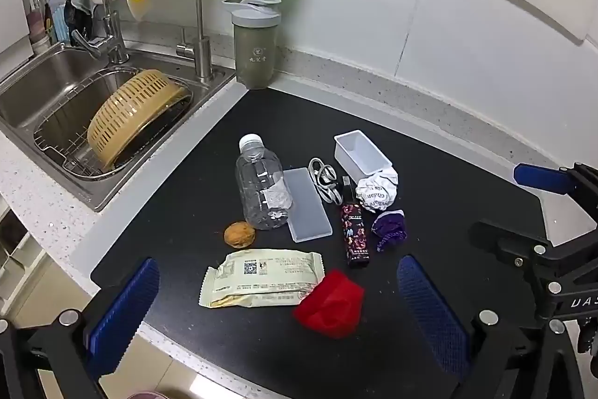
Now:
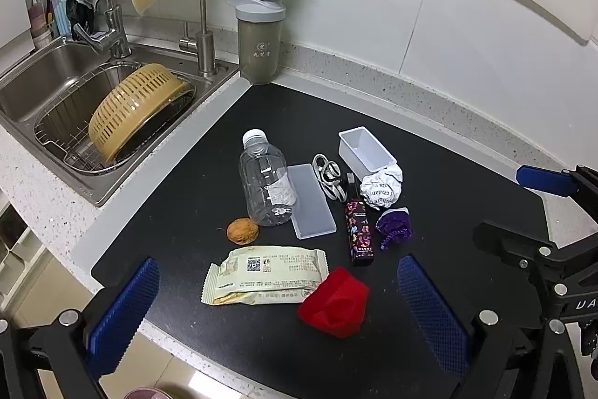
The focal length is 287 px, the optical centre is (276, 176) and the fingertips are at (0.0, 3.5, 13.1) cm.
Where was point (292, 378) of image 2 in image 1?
[289, 379]
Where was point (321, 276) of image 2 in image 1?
[317, 278]
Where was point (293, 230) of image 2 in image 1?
[289, 233]
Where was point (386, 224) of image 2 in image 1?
[382, 227]
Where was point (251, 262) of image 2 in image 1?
[247, 266]
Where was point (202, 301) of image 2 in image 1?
[199, 304]
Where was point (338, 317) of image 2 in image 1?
[334, 318]
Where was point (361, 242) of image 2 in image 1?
[356, 245]
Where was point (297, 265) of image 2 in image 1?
[293, 268]
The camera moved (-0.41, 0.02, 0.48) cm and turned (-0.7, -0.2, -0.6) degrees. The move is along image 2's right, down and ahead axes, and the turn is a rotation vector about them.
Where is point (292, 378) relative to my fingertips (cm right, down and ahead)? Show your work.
In image 1: (289, 379)
Lens distortion: too large to triangulate
Estimated depth ≈ 23.0 cm
Right of the camera ≈ 1.6 cm
Down from the camera ≈ 19.8 cm
Offset = (right, down, depth) − fingertips = (1.6, 19.8, 23.0) − (0.0, 3.5, 13.1) = (1.6, 16.3, 9.9) cm
If I closed now, would that point be between the fingertips? no
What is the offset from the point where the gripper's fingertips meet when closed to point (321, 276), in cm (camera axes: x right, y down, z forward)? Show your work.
In image 1: (317, 278)
Lens distortion: small
Without the rotation = (317, 278) rotated by (0.7, 0.2, 0.6) degrees = (317, 275)
Shift in x = 317 − 321 = -4 px, too small to triangulate
Estimated depth ≈ 28.5 cm
Right of the camera ≈ 4.7 cm
Down from the camera ≈ 10.5 cm
Offset = (right, down, depth) − fingertips = (4.7, 10.5, 28.5) − (0.0, 3.5, 13.1) = (4.7, 7.0, 15.4) cm
If I closed now, would that point be between the fingertips? no
